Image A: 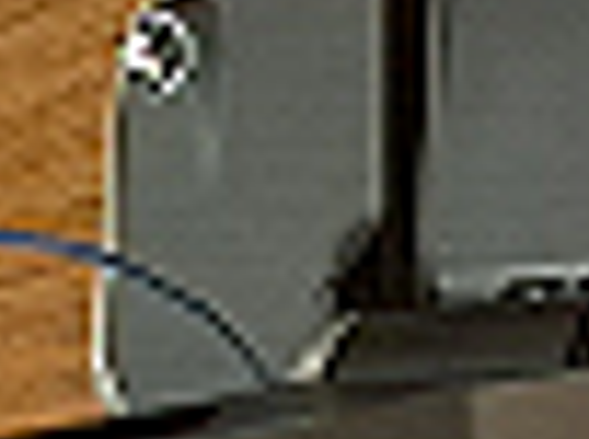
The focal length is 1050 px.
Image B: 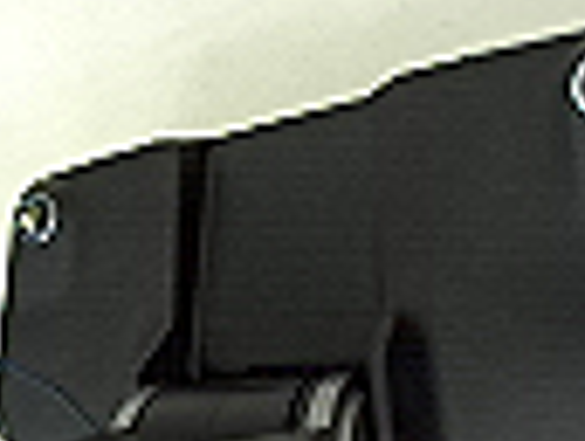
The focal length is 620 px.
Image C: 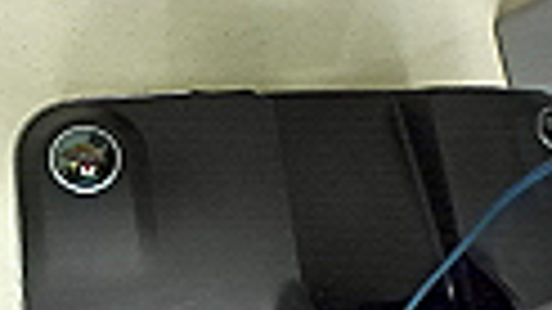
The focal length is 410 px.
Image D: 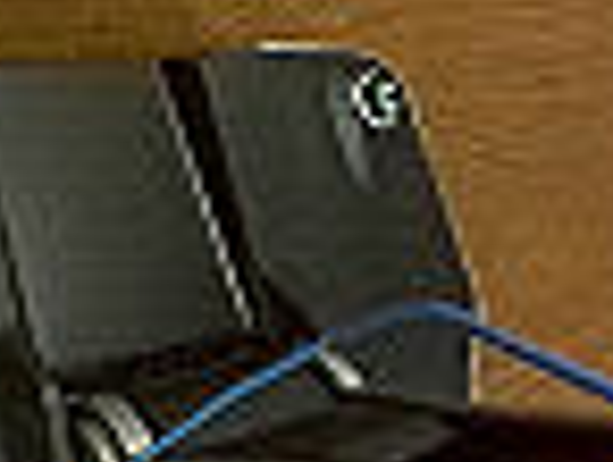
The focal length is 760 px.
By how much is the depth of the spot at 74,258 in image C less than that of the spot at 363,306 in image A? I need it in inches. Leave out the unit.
10.0
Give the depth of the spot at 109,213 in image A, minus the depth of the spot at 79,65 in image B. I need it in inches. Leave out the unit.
-12.5
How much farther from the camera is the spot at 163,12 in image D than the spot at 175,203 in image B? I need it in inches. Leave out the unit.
11.6
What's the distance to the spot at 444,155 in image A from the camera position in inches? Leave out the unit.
23.2
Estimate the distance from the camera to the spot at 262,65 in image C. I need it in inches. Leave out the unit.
28.1
